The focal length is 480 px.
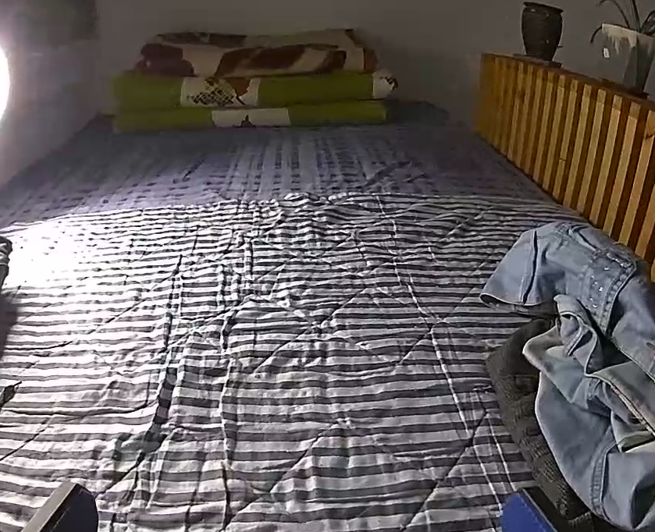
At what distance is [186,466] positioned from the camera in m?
0.370

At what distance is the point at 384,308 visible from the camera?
57.4 centimetres

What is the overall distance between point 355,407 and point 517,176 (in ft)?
2.785

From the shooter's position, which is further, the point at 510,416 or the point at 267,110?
the point at 267,110

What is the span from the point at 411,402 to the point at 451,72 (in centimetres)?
167.1

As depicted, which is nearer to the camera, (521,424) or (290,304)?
(521,424)

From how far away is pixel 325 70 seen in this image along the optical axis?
1.378 meters

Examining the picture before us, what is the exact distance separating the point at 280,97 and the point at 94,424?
3.906 ft

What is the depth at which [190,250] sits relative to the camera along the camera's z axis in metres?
0.710

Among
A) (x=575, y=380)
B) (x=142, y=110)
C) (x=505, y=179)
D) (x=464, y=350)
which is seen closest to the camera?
(x=575, y=380)

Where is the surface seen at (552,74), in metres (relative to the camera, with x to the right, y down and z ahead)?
(0.518, -0.463, 0.969)

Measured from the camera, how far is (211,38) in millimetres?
1547

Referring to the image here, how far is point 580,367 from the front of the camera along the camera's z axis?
1.341 feet

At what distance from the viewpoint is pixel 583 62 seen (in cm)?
118.4

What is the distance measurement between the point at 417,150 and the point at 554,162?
1.173ft

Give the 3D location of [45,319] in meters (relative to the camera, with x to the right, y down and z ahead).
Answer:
(-0.373, 0.059, 0.557)

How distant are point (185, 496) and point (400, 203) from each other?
25.81 inches

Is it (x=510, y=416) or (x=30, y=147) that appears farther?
(x=30, y=147)

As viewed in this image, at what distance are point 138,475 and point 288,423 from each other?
0.144 m

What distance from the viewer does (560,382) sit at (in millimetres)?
404

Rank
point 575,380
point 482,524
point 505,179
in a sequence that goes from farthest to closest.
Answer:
point 505,179 > point 575,380 > point 482,524

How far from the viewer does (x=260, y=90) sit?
137.9 cm

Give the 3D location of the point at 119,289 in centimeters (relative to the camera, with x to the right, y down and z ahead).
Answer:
(-28.5, 2.6, 61.8)
